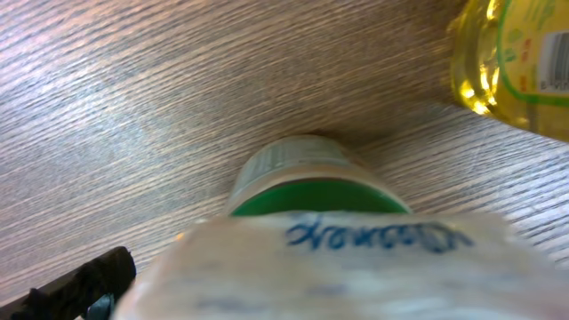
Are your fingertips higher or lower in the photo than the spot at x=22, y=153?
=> lower
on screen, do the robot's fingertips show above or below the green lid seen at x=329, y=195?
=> below
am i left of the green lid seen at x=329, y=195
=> yes
